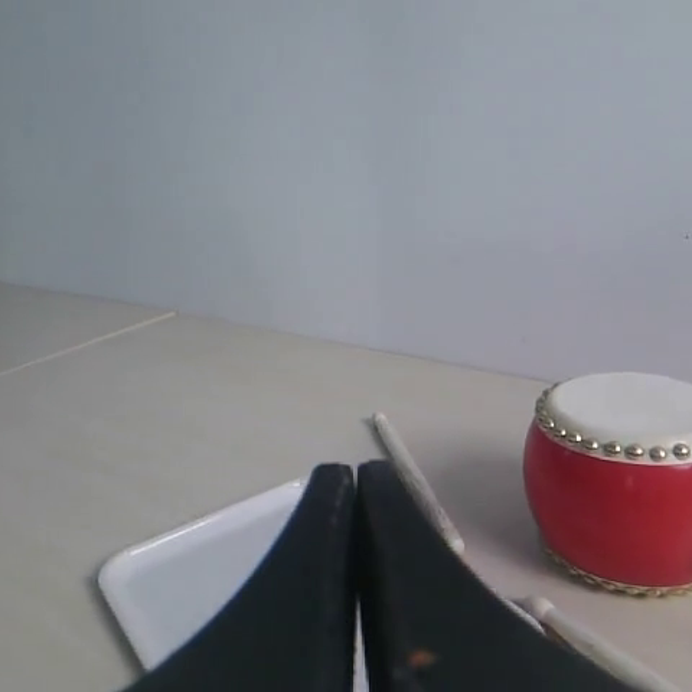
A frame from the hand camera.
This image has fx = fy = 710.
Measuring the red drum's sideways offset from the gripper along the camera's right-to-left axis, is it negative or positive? negative
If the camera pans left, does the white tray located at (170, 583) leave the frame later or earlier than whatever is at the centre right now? later
